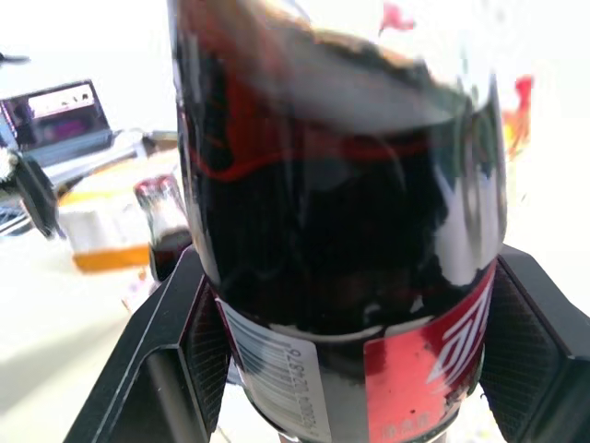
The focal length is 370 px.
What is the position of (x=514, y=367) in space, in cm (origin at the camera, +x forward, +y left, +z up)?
(6.2, -3.8, -2.5)

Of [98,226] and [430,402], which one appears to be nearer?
[430,402]

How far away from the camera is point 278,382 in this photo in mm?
61

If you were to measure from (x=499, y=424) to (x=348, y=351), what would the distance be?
0.037 m

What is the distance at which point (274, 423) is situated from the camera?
7.0cm

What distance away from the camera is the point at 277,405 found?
65 mm

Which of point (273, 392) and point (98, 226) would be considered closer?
point (273, 392)

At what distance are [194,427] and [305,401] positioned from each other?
21 millimetres

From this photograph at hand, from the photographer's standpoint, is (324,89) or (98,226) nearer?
(324,89)

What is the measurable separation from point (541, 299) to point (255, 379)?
51mm

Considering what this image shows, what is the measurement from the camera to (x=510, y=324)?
64 millimetres

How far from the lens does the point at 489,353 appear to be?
2.69 inches

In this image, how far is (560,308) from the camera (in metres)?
0.059

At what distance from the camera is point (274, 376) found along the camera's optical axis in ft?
0.199

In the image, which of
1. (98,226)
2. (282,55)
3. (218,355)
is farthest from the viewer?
(98,226)

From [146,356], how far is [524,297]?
0.207 ft

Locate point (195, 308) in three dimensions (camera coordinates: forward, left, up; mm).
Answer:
(63, 17, -15)

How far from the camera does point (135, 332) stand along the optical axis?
0.191 feet

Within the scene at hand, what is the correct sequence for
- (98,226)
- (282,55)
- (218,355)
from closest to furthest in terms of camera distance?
(282,55), (218,355), (98,226)

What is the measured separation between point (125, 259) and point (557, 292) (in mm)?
485

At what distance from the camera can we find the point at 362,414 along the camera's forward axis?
6.0 cm

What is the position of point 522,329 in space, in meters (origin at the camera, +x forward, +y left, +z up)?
(0.062, -0.039, -0.018)

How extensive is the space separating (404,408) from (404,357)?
12 millimetres
